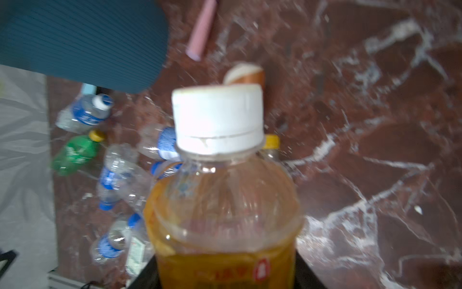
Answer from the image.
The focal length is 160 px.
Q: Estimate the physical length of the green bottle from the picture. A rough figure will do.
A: Approximately 0.16 metres
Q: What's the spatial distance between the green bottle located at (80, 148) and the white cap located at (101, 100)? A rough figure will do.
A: Approximately 0.14 metres
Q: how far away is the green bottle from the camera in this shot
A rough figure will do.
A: Approximately 0.42 metres
